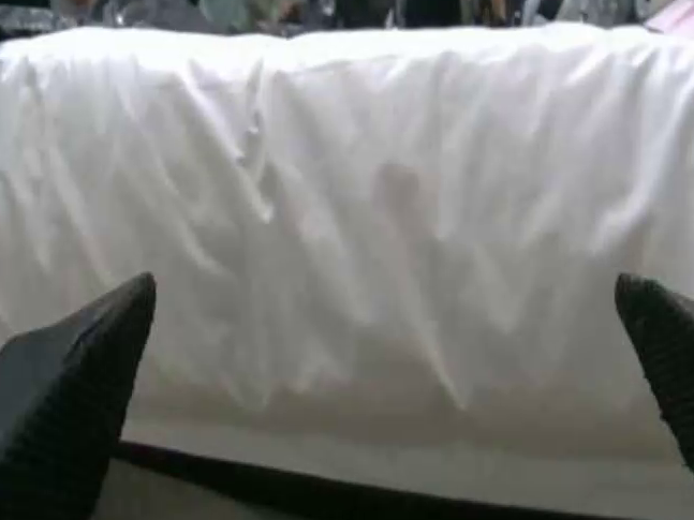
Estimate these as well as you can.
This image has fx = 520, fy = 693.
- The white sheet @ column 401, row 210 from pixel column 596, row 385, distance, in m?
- around 0.152 m
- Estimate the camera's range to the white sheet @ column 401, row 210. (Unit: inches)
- around 14.7 in
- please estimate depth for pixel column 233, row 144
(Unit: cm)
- around 42.8 cm
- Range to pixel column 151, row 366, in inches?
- around 18.3 in
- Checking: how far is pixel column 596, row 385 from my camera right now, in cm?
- around 31.7 cm
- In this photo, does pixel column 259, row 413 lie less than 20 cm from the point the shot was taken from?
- no
